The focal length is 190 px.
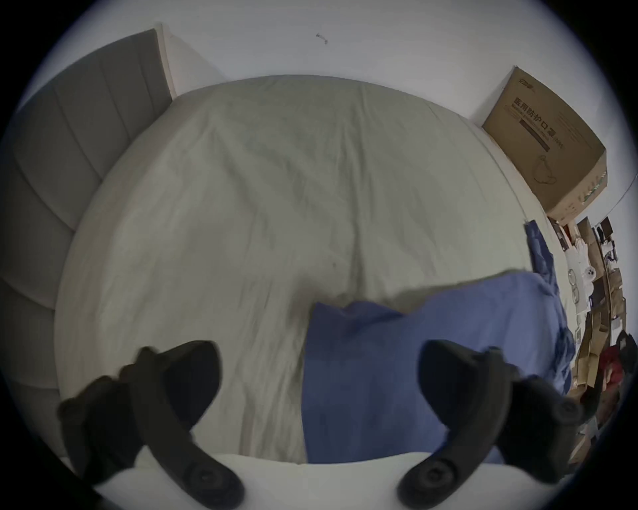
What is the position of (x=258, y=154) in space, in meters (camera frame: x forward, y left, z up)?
(0.245, 0.090, 0.150)

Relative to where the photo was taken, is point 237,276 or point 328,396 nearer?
point 328,396

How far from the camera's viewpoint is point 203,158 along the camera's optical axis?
9.32 inches

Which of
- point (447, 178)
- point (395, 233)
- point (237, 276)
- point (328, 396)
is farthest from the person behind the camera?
point (447, 178)

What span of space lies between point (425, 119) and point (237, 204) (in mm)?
578

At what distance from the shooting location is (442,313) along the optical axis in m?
0.17

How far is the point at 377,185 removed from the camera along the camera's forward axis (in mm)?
237

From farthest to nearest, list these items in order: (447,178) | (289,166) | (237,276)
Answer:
(447,178) → (289,166) → (237,276)

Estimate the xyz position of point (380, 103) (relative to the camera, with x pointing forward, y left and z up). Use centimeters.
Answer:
(40.4, -17.5, 43.3)

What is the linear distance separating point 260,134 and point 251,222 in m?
0.19

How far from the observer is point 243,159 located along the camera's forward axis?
9.38 inches

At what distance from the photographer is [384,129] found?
1.054 feet

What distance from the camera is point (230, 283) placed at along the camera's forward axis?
0.16 metres

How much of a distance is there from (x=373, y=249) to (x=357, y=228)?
0.097 feet

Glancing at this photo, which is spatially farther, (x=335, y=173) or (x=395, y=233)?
(x=335, y=173)

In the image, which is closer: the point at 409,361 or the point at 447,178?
the point at 409,361

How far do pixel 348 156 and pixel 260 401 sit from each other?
318 mm

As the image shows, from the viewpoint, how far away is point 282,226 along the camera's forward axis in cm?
19.5

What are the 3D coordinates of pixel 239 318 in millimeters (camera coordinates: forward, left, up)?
(152, 71, -55)

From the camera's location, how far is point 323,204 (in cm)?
21.2

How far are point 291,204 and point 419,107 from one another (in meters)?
0.66

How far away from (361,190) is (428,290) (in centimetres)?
14.5

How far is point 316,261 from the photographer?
0.18 meters
